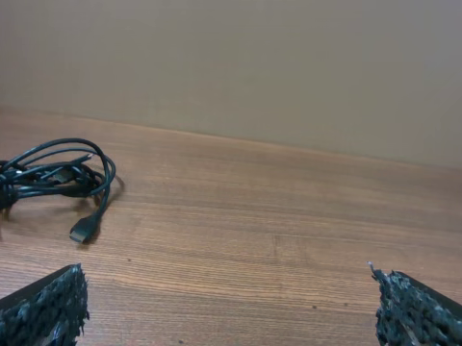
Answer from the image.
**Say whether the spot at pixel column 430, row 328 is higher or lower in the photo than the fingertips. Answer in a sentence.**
The spot at pixel column 430, row 328 is lower in the photo.

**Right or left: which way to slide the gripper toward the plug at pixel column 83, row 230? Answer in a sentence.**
Measured against the claw, the plug at pixel column 83, row 230 lies left.

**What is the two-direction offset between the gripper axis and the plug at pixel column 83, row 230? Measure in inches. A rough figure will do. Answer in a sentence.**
To center the plug at pixel column 83, row 230 on the tool axis, the gripper moves 6 in left and 5 in down.

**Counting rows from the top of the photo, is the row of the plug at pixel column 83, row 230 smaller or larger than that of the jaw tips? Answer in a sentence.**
The row number is smaller for the plug at pixel column 83, row 230.

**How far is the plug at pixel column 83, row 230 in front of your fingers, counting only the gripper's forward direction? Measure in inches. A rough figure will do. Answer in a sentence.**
Moving straight along its axis, the tool tip reaches the level of the plug at pixel column 83, row 230 after 8 in.

